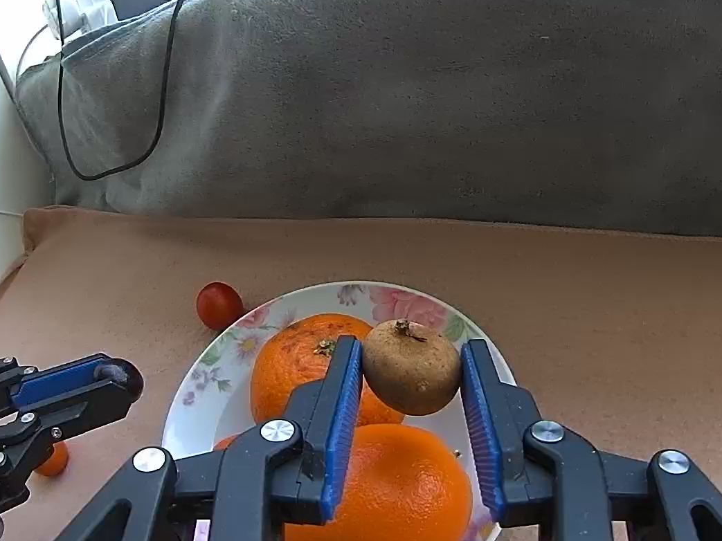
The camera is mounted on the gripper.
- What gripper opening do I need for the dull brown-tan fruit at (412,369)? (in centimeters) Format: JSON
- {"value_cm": 2.9}
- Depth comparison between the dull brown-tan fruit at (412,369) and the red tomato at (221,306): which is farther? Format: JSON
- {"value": "red tomato"}
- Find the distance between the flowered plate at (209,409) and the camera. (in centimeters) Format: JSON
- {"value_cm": 20.1}
